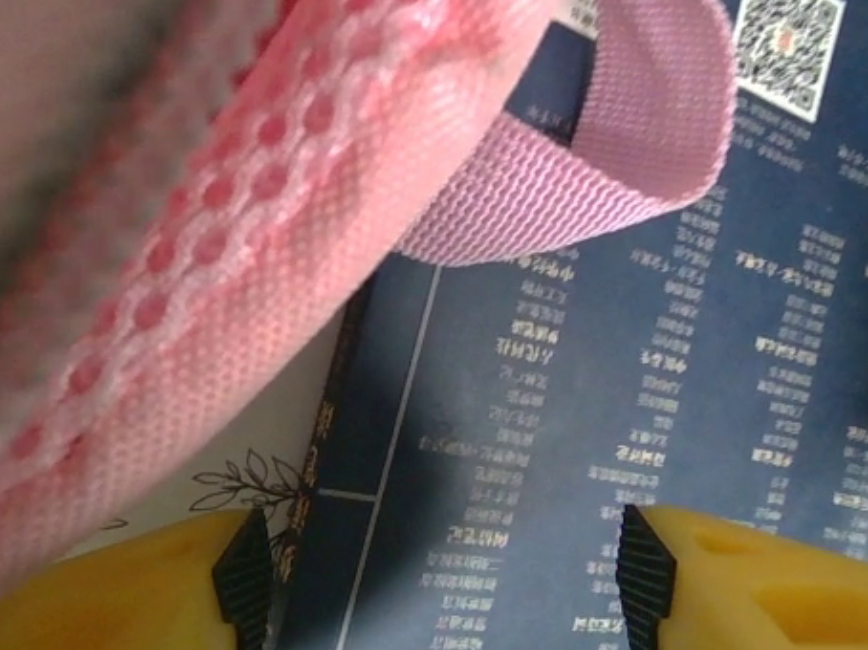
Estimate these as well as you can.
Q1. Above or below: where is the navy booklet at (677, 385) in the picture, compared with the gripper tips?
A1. Above

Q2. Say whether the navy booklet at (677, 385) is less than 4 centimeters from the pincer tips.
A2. No

